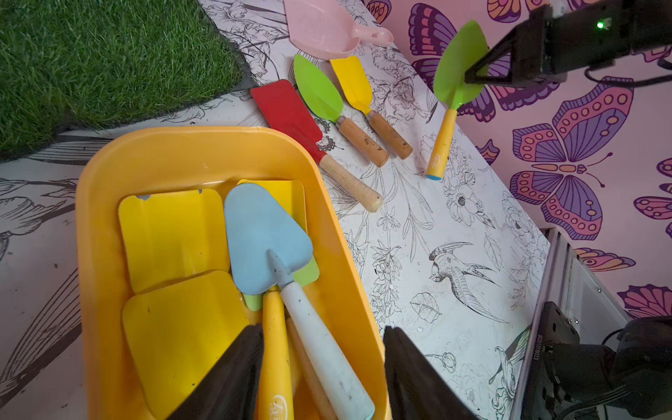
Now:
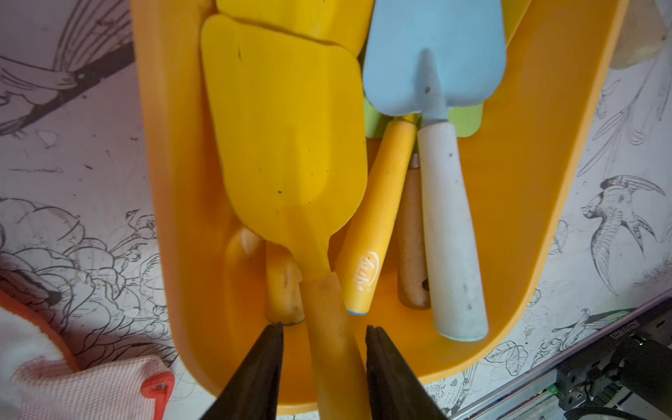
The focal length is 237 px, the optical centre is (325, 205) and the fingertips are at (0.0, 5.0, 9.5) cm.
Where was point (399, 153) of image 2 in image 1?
[273, 313]
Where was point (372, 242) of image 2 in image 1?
[275, 386]
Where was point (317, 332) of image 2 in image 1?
out of view
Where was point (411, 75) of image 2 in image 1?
[265, 266]
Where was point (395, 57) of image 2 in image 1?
[250, 263]
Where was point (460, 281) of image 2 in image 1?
[337, 381]
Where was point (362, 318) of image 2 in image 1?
out of view
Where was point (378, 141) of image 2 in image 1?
[261, 311]
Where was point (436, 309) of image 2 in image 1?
[334, 415]
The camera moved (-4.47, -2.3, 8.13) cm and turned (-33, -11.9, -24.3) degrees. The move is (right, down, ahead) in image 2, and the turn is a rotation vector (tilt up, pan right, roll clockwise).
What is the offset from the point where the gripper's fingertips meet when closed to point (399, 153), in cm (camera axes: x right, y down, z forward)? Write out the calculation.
Match in image 1: (273, 313)
Lens distortion: small
Corrected for the turn = (273, 313) rotated by (33, 11.9, 24.3) degrees = (316, 154)
Shift in x = 316 − 399 = -83 px
Pixels from centre = 316 − 325 = -9 px
Depth = (focal length × move right − pixels from centre × move ahead) / shift = (237 × (-4.47) − (-9) × 8.13) / (-83) = (-1059.39 − (-73.17)) / (-83) = -986.22 / (-83) = 11.9 cm
Right of the camera = (x − centre x) × depth / focal length = (399 − 325) × 11.9 / 237 = 3.7 cm
Down from the camera = (y − centre y) × depth / focal length = (153 − 205) × 11.9 / 237 = -2.6 cm
From the fingertips = (right, down, depth) − fingertips = (3.7, -2.6, 11.9) − (0.0, 5.0, 9.5) = (3.7, -7.6, 2.4) cm
Would the fingertips close on that exact spot? no
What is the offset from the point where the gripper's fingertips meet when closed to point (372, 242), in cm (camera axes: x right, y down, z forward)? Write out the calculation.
Match in image 1: (275, 386)
Lens distortion: small
Corrected for the turn = (275, 386) rotated by (33, 11.9, 24.3) degrees = (300, 205)
Shift in x = 300 − 372 = -72 px
Pixels from centre = 300 − 325 = -25 px
Depth = (focal length × move right − pixels from centre × move ahead) / shift = (237 × (-4.47) − (-25) × 8.13) / (-72) = (-1059.39 − (-203.25)) / (-72) = -856.14 / (-72) = 11.9 cm
Right of the camera ≈ 2.4 cm
Down from the camera ≈ 1.7 cm
From the fingertips = (right, down, depth) − fingertips = (2.4, 1.7, 11.9) − (0.0, 5.0, 9.5) = (2.4, -3.3, 2.4) cm
Would the fingertips close on that exact spot? no
